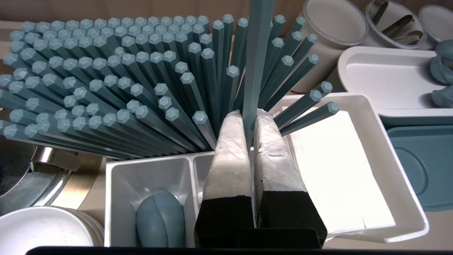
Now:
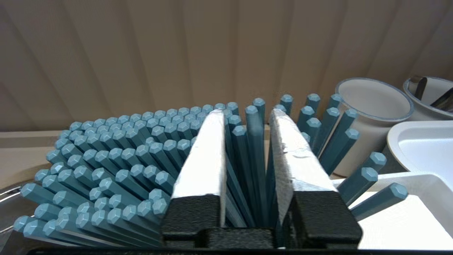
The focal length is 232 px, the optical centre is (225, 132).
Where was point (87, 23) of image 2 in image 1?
out of view
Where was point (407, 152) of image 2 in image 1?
[351, 74]
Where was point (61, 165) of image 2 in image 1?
[24, 71]
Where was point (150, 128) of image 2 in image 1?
[120, 37]
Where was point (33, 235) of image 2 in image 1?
[16, 137]
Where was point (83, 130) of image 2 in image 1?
[40, 33]
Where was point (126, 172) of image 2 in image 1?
[100, 82]
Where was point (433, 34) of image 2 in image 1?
out of view
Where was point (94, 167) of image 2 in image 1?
[63, 75]
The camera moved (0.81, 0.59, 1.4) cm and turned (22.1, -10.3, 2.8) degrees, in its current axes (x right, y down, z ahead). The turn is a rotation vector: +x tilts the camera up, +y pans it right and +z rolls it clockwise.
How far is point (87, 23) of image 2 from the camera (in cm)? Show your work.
Same point in image 1: out of view, so can't triangulate
Estimated depth ≈ 32.2 cm
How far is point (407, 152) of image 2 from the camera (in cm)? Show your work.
Same point in image 1: (351, 74)
Lens distortion: small
With the camera's turn undone = (351, 74) rotated by (-22.1, 10.3, -2.8) degrees = (406, 156)
Shift in y = 156 − 152 = 4 px, too small to triangulate
Estimated depth ≈ 29.3 cm
